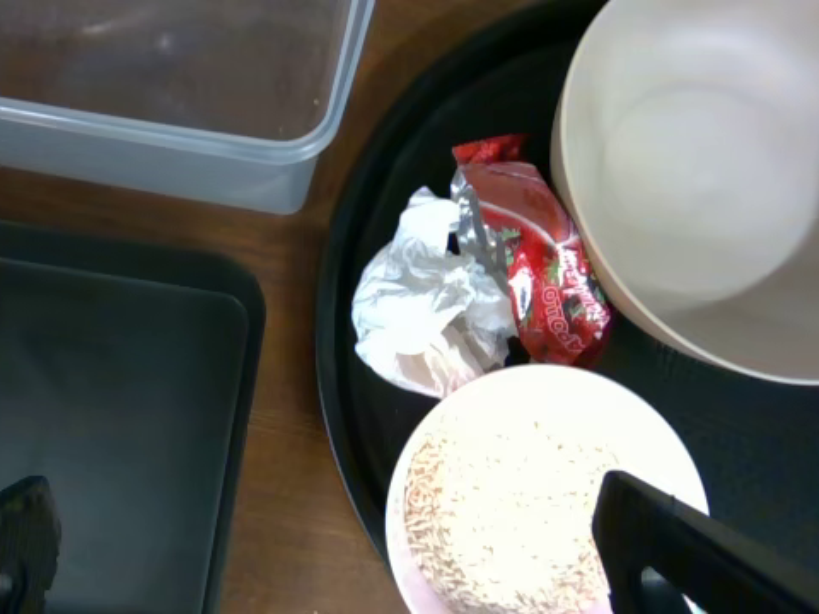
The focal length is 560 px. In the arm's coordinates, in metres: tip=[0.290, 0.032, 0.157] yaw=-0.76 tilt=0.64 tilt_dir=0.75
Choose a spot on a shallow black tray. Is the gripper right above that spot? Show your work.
Shallow black tray: at (778, 440)
Going straight down, the gripper lands at: (311, 443)
Gap right in the picture ≈ 0.230 m
Gap up in the picture ≈ 0.002 m
Picture right, in the arm's axes = (cos(yaw), sin(yaw)) = (cos(-0.76), sin(-0.76)) = (0.725, -0.689)
Picture up, in the arm's axes = (-sin(yaw), cos(yaw)) = (0.689, 0.725)
Move = gap right × picture right + gap up × picture up = 0.230 × (0.725, -0.689) + 0.002 × (0.689, 0.725) = (0.168, -0.157) m
Goal = tip + move = (0.290, 0.032) + (0.168, -0.157) = (0.458, -0.125) m
Length of the move = √(0.168² + (-0.157)²) = 0.230 m
Lined up (within 0.02 m)? 0.230 ≥ 0.02, so no
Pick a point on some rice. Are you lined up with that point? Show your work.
Rice: at (505, 476)
Going straight down, the gripper lands at: (311, 443)
Gap right in the picture ≈ 0.078 m
Gap up in the picture ≈ -0.010 m
Picture right, in the arm's axes = (cos(yaw), sin(yaw)) = (cos(-0.76), sin(-0.76)) = (0.725, -0.689)
Picture up, in the arm's axes = (-sin(yaw), cos(yaw)) = (0.689, 0.725)
Move = gap right × picture right + gap up × picture up = 0.078 × (0.725, -0.689) + (-0.010) × (0.689, 0.725) = (0.050, -0.061) m
Goal = tip + move = (0.290, 0.032) + (0.050, -0.061) = (0.340, -0.029) m
Length of the move = √(0.050² + (-0.061)²) = 0.079 m
Lined up (within 0.02 m)? 0.079 ≥ 0.02, so no
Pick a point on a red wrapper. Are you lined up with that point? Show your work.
Red wrapper: at (558, 301)
Going straight down, the gripper lands at: (311, 443)
Gap right in the picture ≈ 0.106 m
Gap up in the picture ≈ 0.062 m
Picture right, in the arm's axes = (cos(yaw), sin(yaw)) = (cos(-0.76), sin(-0.76)) = (0.725, -0.689)
Picture up, in the arm's axes = (-sin(yaw), cos(yaw)) = (0.689, 0.725)
Move = gap right × picture right + gap up × picture up = 0.106 × (0.725, -0.689) + 0.062 × (0.689, 0.725) = (0.120, -0.028) m
Goal = tip + move = (0.290, 0.032) + (0.120, -0.028) = (0.410, 0.004) m
Length of the move = √(0.120² + (-0.028)²) = 0.123 m
Lined up (within 0.02 m)? 0.123 ≥ 0.02, so no
